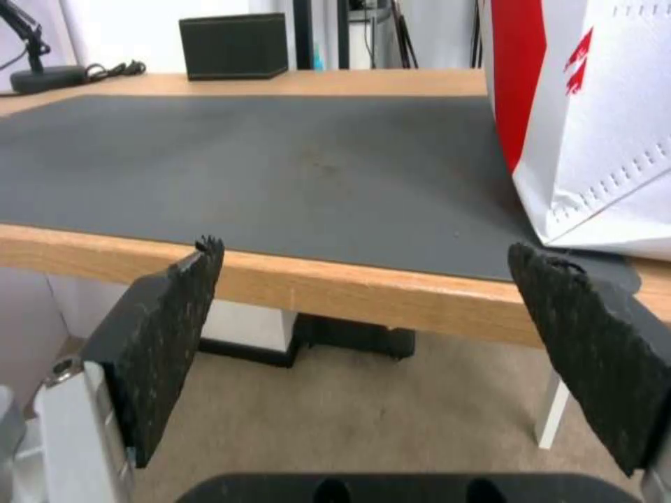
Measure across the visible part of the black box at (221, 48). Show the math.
Physical size ≈ 22.3 cm
Endpoints: (184, 51), (286, 44)
Apparent size = sqrt((286 - 184)^2 + (51 - 44)^2) = 102 px
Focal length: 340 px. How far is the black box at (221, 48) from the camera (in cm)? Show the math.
Depth = focal length * physical size / apparent size = 340 * 22.3 / 102 = 74.3 cm
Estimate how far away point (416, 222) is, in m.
0.250
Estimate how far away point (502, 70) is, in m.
0.226
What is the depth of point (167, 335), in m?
0.090
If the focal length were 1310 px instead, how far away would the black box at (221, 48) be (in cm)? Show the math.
Depth = focal length * physical size / apparent size = 1310 * 22.3 / 102 = 286.4 cm
